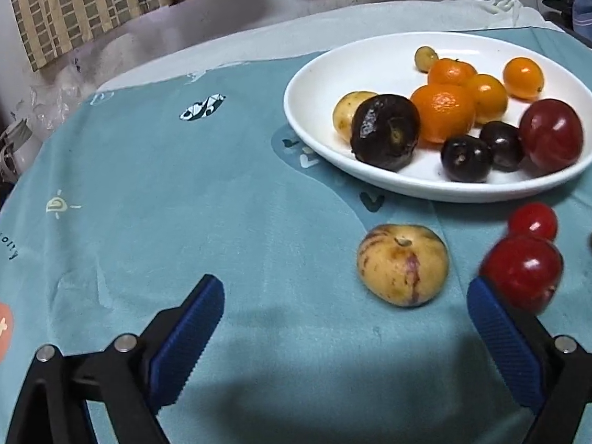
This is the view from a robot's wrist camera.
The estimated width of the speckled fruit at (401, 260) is 3.9 cm.
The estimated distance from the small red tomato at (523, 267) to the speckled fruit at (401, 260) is 5.2 cm.
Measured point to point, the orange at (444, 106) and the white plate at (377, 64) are 14.5 cm apart.
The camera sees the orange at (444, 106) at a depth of 18.9 cm.
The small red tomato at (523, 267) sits 11.4 cm from the camera.
